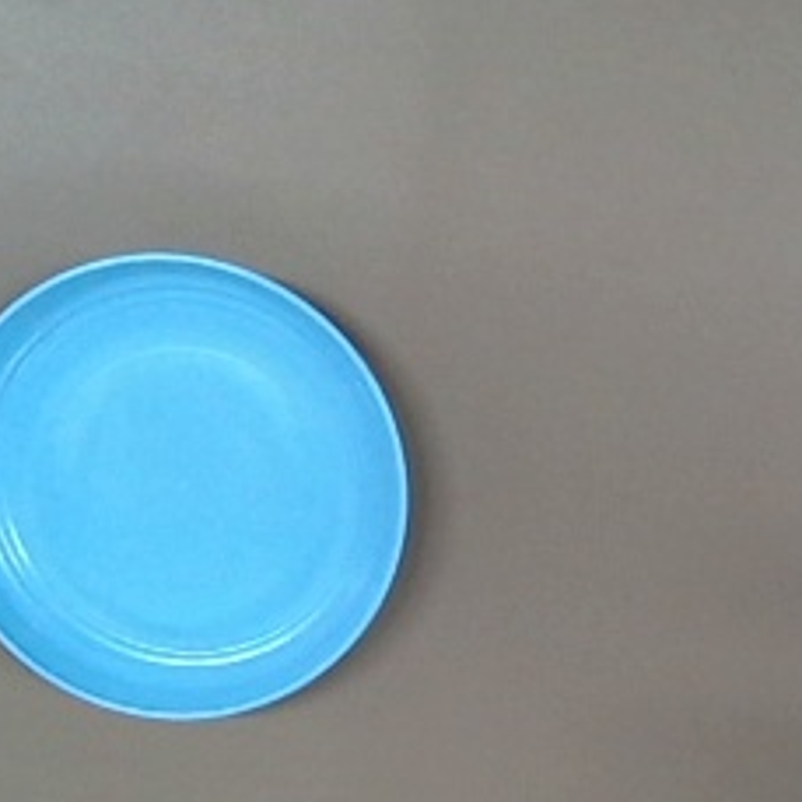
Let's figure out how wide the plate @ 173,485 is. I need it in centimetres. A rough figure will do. 20
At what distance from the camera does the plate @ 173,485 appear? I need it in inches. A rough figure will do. 23
